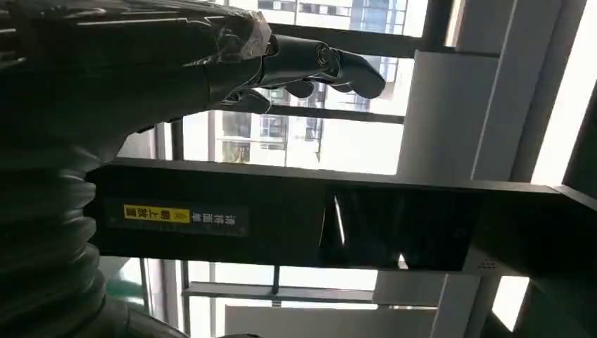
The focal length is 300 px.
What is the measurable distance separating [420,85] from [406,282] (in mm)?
1854

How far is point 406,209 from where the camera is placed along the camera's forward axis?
433mm

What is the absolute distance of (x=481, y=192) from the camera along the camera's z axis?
42.0cm

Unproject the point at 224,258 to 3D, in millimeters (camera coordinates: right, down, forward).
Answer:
(-118, 131, 452)

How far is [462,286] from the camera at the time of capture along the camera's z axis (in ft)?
9.046

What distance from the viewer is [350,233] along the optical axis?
1.473 ft

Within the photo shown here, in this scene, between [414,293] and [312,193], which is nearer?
[312,193]

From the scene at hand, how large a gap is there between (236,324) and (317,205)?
295.5 centimetres

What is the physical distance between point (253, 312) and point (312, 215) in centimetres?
285.4

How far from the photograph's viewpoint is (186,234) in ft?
1.429

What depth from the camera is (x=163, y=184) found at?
1.355 ft

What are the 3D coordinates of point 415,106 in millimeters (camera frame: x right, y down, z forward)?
(925, -531, 2504)

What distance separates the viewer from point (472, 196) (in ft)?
1.386

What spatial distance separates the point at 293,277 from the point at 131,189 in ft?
9.595

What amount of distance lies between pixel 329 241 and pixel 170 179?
24.4 cm

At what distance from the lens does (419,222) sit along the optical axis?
1.438 feet

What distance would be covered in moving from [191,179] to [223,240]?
10.1cm

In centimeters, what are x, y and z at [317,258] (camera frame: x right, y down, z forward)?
(2.0, 13.4, 46.2)

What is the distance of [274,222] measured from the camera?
440mm

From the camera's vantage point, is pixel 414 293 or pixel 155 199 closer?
pixel 155 199

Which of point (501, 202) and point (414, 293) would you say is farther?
point (414, 293)
